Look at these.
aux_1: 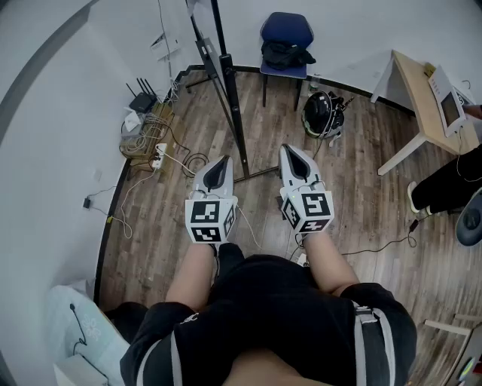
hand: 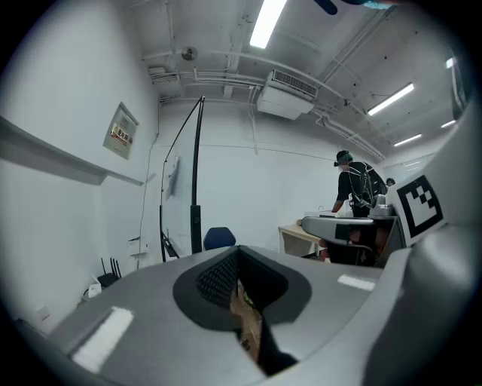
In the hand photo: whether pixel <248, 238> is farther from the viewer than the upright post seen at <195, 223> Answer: yes
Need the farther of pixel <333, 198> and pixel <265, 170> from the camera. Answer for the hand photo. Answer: pixel <333, 198>
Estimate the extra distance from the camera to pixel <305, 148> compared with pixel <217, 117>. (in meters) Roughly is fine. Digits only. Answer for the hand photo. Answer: 0.4
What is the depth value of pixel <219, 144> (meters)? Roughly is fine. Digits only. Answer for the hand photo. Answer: 1.9
